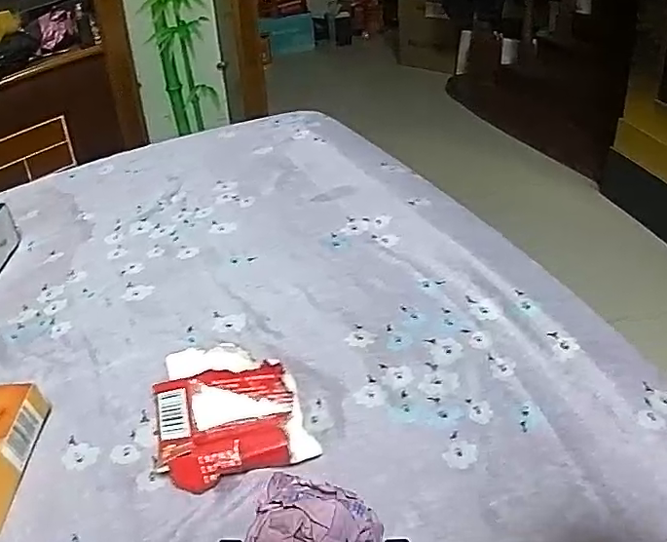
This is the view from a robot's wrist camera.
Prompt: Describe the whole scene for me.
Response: A pale lilac surface with a white and blue flower print fills most of the view, with a torn red and white package and a crumpled pinkish-purple item near the front. Part of an orange box with a barcode sits at the left edge. Behind it there's a pale floor, a panel with green bamboo on it, and some dark furniture and clutter.

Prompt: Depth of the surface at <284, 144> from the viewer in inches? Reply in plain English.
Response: The depth of the surface at <284, 144> is 28.1 inches.

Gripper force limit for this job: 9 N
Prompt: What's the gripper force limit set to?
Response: The gripper force limit is 9 N.

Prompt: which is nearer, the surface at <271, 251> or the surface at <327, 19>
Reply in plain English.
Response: For the surface at <271, 251> versus the surface at <327, 19>, closer to the camera is the surface at <271, 251>.

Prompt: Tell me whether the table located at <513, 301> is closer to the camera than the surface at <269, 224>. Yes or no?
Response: yes

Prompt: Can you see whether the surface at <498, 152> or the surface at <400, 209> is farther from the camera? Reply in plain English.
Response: Between the surface at <498, 152> and the surface at <400, 209>, the more distant from the lens is the surface at <498, 152>.

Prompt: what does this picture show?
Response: It shows a torn red and white package and a crumpled pinkish item on a flower-print covered surface inside a room.

